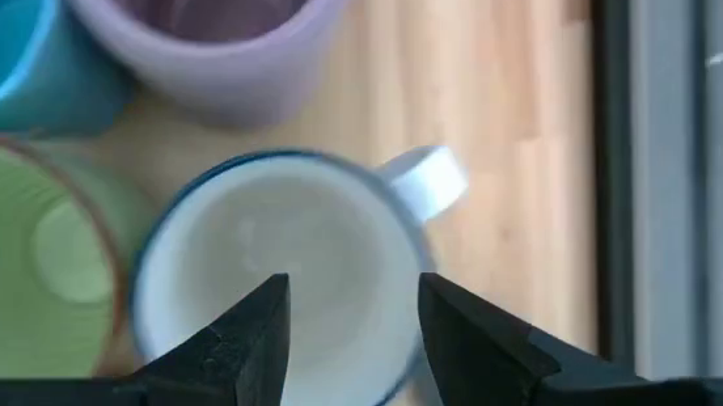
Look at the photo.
### Which side of the lavender mug located at (231, 47) needs a block so the blue mug located at (5, 37) can't slide sideways into it, left or right, from the camera's view?
left

### Which is horizontally closer to the image's right edge, the lavender mug located at (231, 47) or the blue mug located at (5, 37)?
the lavender mug

### Moving the blue mug located at (5, 37) and the lavender mug located at (231, 47) only sideways so that one eclipses the other as seen from the camera, which gets eclipsed, the blue mug located at (5, 37) or the lavender mug located at (231, 47)?
the blue mug

